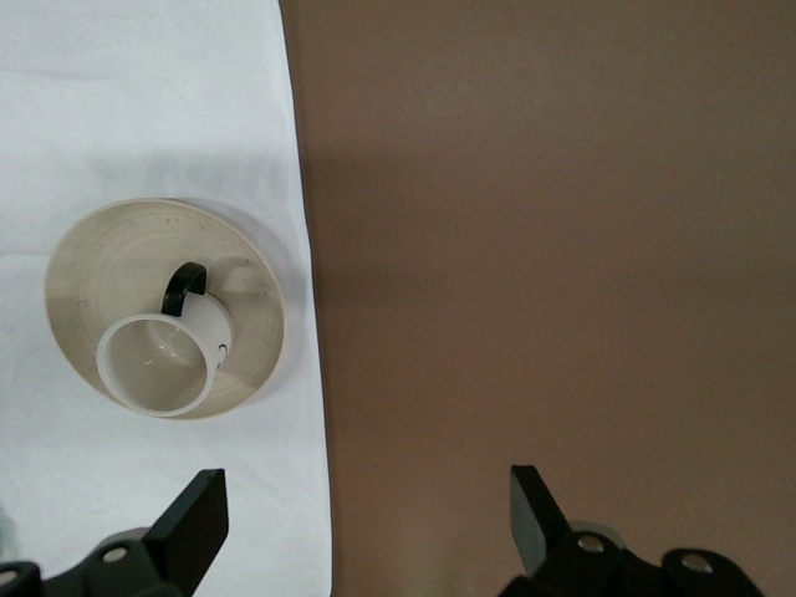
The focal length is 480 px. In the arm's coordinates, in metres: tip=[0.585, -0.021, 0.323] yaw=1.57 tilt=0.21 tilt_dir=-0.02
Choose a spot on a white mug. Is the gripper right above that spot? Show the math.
White mug: at (156, 361)
Going straight down, the gripper lands at: (387, 256)
Error right in the image ≈ -0.236 m
Error up in the image ≈ -0.102 m
Image right, in the arm's axes = (cos(yaw), sin(yaw)) = (cos(1.57), sin(1.57)) = (0.001, 1.000)
Image up, in the arm's axes = (-sin(yaw), cos(yaw)) = (-1.000, 0.001)
Move = error right * image right + error up * image up = -0.236 * (0.001, 1.000) + (-0.102) * (-1.000, 0.001) = (0.102, -0.236) m
Target = tip + move = (0.585, -0.021) + (0.102, -0.236) = (0.687, -0.257) m
Distance to move = sqrt(0.102^2 + (-0.236)^2) = 0.257 m
Lined up (within 0.02 m)? 0.257 >= 0.02, so no
